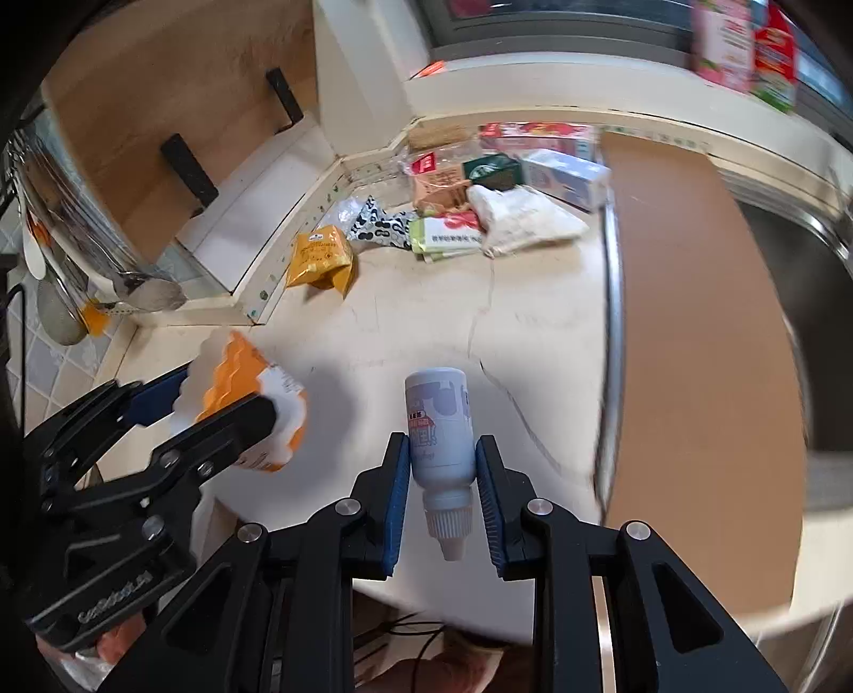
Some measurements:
**I need the width of the small white bottle at pixel (436, 393). Measure in mm.**
22

**How far does the small white bottle at pixel (436, 393) lie from the point of view of this shot in mm?**
114

